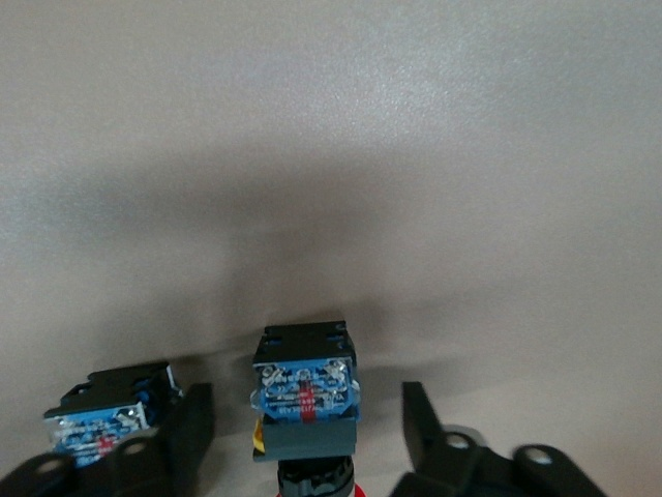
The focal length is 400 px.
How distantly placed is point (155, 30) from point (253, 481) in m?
0.179

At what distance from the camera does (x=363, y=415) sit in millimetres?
167

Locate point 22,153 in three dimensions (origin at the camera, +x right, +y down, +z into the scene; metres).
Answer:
(-0.107, -0.033, 0.136)

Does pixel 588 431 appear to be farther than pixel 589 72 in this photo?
Yes

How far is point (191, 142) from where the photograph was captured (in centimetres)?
13.7

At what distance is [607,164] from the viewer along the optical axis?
0.471ft

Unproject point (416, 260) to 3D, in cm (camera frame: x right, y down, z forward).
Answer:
(3.1, 0.4, 15.0)

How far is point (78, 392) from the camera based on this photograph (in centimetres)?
14.7

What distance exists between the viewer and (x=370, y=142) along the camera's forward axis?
0.457ft

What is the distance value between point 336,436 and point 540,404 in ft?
0.307

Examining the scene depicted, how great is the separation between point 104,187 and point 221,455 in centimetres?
11.8

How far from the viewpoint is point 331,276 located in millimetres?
151

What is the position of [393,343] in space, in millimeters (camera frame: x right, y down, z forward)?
(24, 37, 159)

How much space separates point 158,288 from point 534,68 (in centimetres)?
15.5

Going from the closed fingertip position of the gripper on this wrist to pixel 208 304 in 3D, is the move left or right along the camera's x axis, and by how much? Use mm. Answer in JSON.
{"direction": "left", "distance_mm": 37}

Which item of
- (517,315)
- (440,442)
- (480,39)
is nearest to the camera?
(440,442)

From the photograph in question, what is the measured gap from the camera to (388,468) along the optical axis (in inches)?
6.83

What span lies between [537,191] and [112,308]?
0.165 metres

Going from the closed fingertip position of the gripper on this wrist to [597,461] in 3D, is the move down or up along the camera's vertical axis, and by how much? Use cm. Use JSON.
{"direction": "down", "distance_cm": 3.4}

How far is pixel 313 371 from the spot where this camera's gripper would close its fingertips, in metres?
0.040

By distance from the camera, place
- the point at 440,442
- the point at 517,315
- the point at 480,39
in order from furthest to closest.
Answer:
the point at 517,315, the point at 480,39, the point at 440,442

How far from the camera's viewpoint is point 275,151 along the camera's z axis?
5.47 inches

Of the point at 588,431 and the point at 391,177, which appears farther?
the point at 588,431

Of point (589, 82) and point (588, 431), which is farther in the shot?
point (588, 431)

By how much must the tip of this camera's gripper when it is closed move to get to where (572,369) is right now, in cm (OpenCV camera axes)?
(11.0, -1.1, 0.0)

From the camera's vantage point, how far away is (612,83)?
13.7cm

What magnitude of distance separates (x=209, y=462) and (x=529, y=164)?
175mm
